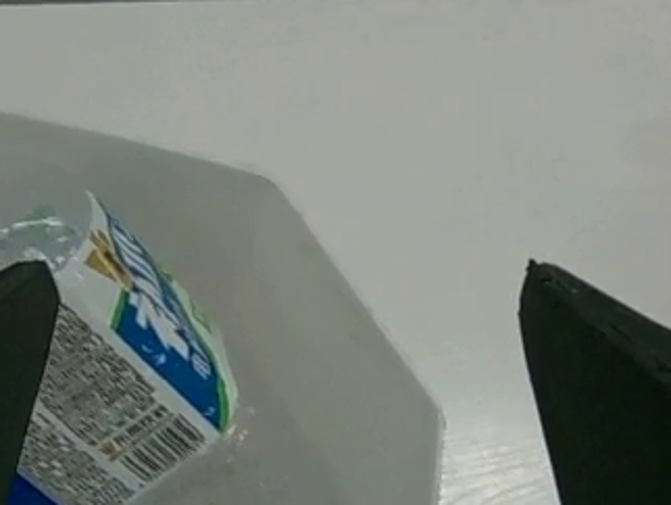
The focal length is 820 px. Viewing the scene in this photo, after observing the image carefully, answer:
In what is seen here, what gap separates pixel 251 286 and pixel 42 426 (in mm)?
89

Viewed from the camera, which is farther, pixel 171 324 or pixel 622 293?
pixel 622 293

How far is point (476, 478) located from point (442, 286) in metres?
0.130

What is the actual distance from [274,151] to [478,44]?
221 mm

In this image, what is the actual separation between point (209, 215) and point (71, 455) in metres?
0.084

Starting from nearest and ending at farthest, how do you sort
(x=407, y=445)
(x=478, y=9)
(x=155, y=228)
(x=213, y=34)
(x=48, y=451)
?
(x=48, y=451), (x=407, y=445), (x=155, y=228), (x=213, y=34), (x=478, y=9)

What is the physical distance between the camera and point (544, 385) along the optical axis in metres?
0.137

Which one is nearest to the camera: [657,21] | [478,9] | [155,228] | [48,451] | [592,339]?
[592,339]

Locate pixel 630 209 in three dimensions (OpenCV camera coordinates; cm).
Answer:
(23.8, -3.5, 66.2)

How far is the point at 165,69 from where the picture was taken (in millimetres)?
592

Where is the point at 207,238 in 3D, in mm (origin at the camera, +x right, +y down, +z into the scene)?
(-43, -5, 274)

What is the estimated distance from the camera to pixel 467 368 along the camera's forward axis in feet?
1.857

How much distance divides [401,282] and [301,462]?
27.7cm

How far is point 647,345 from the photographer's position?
103 mm

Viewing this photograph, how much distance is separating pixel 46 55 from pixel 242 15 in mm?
155

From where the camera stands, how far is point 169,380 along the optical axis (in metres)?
0.225

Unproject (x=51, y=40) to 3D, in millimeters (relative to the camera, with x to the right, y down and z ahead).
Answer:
(-206, -153, 574)

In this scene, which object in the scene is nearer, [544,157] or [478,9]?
[544,157]

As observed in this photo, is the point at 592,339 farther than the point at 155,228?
No

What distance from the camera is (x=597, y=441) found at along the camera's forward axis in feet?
0.370

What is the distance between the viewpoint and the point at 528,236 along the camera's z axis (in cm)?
62.4

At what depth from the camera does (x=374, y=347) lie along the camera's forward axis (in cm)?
24.8

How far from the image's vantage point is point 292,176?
58.7 centimetres
